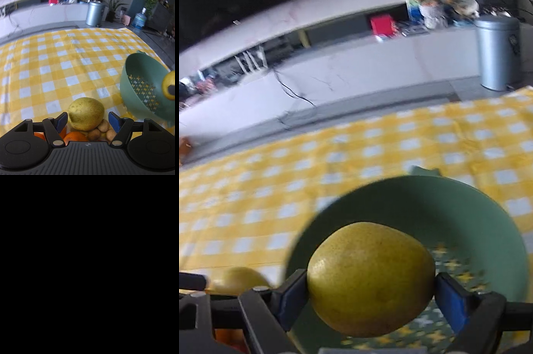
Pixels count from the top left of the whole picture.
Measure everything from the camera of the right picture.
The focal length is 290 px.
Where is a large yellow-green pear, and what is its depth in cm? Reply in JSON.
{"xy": [370, 279], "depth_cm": 11.4}
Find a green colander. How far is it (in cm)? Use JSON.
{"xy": [485, 226], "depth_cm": 24.4}
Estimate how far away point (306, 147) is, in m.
0.530
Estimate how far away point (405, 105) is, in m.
1.428
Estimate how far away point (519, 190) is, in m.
0.332
